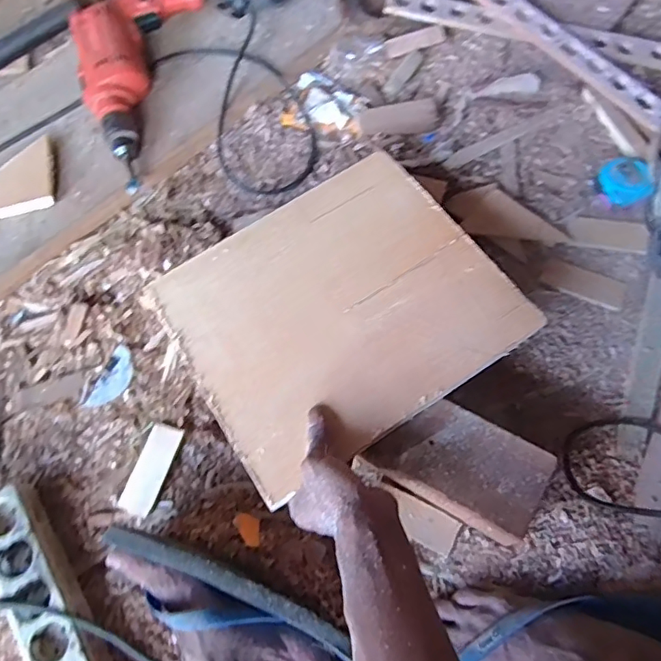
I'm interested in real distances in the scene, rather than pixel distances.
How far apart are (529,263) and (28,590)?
25.58 inches

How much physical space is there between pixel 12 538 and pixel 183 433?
0.190 meters

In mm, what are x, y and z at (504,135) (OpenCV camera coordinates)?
(241, -271, 734)

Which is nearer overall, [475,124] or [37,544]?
[37,544]

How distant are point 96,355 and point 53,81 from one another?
0.434 m

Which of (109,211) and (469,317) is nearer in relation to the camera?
(469,317)

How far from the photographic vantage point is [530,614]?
0.462m

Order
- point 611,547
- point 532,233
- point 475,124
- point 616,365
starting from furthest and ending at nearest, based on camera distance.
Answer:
point 475,124, point 532,233, point 616,365, point 611,547

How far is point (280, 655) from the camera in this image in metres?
0.466

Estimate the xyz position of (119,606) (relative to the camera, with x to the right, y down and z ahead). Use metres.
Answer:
(-0.217, 0.284, 0.544)

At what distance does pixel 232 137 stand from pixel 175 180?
0.326ft

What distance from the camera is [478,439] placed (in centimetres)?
49.2

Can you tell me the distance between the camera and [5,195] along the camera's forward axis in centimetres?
67.1

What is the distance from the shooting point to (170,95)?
29.31 inches

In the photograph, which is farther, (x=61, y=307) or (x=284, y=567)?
(x=61, y=307)

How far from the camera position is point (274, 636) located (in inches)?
18.62

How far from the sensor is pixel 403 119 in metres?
0.735

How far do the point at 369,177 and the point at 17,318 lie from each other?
1.542 feet

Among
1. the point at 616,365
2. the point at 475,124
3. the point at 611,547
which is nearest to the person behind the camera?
the point at 611,547

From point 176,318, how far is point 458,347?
0.292 m

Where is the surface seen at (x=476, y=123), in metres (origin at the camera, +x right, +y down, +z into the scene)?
(0.206, -0.292, 0.746)

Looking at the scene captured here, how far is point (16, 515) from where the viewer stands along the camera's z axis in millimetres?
547

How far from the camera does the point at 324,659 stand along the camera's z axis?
0.476 meters
